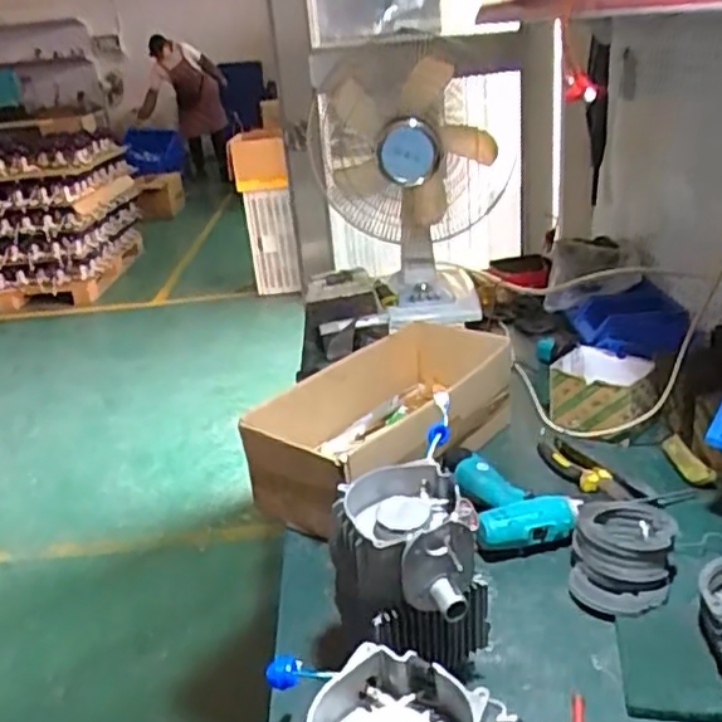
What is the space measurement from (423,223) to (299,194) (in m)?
0.47

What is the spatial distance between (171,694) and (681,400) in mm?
1260

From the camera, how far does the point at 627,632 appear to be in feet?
2.68

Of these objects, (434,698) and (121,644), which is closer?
(434,698)

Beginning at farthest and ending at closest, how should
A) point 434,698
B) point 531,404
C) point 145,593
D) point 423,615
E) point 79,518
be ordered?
1. point 79,518
2. point 145,593
3. point 531,404
4. point 423,615
5. point 434,698

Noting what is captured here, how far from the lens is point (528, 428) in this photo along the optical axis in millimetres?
1254

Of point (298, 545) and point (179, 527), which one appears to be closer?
point (298, 545)

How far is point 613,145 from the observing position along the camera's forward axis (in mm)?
2029

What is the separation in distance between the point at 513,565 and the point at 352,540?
330 mm

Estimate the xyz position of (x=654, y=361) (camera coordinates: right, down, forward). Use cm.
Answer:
(45.2, 0.1, 118.2)

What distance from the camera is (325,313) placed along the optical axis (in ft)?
5.32

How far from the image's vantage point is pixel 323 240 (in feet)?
6.72

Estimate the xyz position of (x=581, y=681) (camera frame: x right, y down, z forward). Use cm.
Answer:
(22.0, 31.9, 76.5)

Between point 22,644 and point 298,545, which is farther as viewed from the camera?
point 22,644

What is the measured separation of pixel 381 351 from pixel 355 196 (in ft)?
1.59

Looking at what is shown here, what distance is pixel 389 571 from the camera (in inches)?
26.32

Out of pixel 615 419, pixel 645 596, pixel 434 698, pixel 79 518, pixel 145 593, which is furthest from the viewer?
pixel 79 518

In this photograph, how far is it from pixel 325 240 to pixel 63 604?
1.21m

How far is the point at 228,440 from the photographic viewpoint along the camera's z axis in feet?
8.82

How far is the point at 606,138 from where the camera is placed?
79.16 inches

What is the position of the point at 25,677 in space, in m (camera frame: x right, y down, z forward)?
(-0.778, 0.735, 1.782)

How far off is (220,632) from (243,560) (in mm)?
267

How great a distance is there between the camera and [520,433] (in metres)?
1.25
